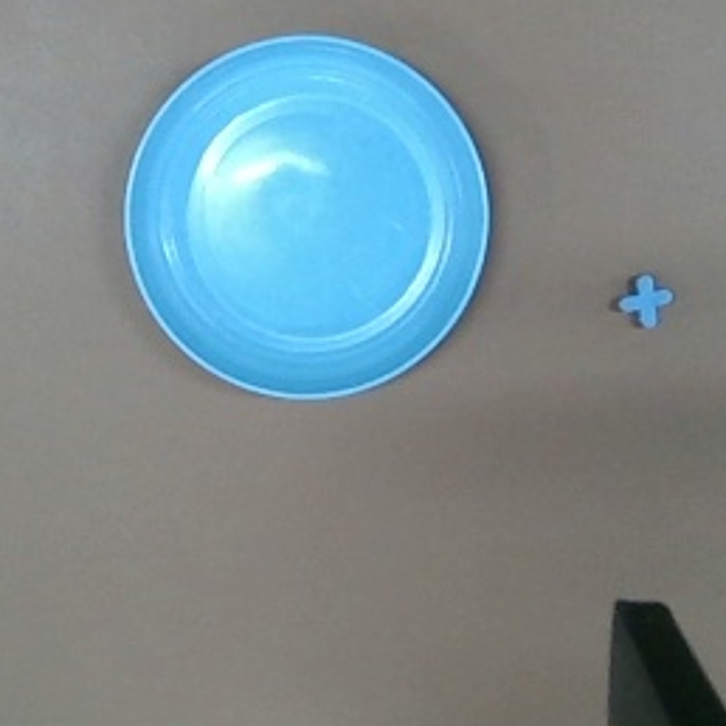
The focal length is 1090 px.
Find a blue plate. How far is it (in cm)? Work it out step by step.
Location: (308, 218)
Opposite edges: (308, 37), (308, 398)
Apparent size = 398 - 37 = 361 px
Real size: about 19.8 cm
Distance = focal length * real size / apparent size = 1090 * 19.8 / 361 = 59.8 cm
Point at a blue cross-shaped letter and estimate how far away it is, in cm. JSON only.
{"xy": [651, 296], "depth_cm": 62.5}
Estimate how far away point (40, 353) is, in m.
0.626
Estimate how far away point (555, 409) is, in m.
0.633
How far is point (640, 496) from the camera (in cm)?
63.7
